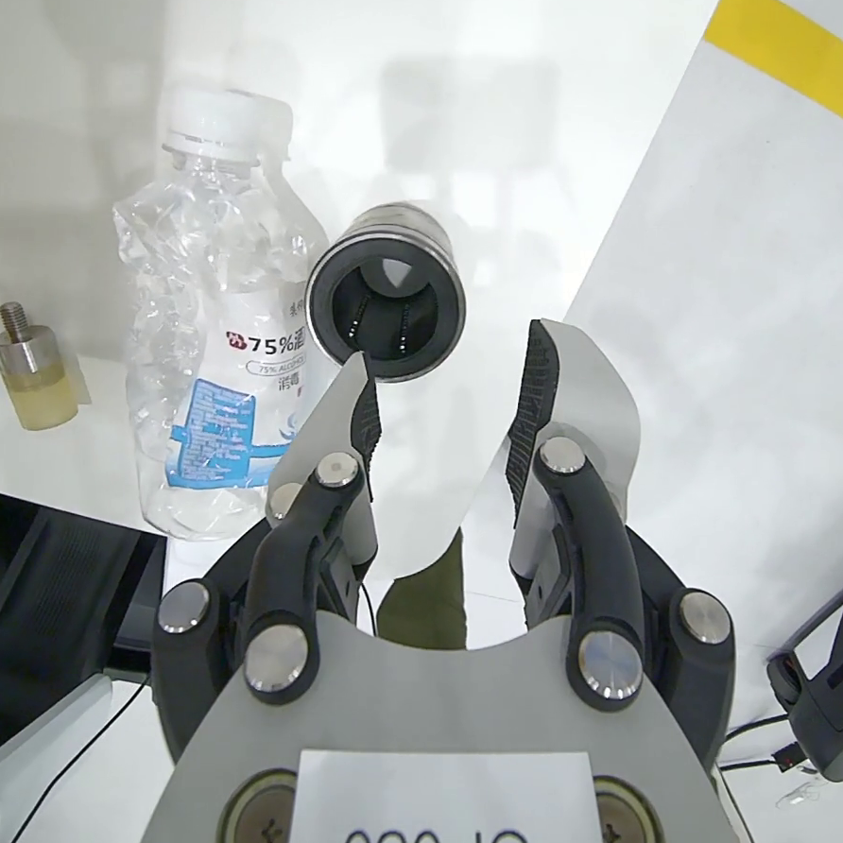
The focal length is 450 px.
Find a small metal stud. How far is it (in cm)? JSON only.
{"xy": [37, 380], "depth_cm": 21.0}
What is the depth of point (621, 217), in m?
0.772
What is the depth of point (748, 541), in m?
1.106
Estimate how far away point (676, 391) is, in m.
0.919
